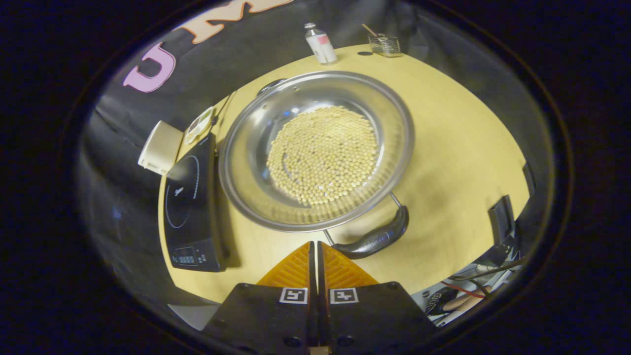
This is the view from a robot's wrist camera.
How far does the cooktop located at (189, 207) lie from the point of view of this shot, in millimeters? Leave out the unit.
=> 249
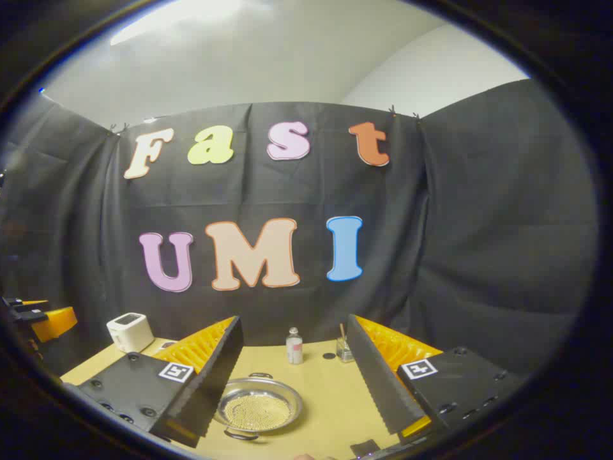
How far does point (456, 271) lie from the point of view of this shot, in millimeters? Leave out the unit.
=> 791
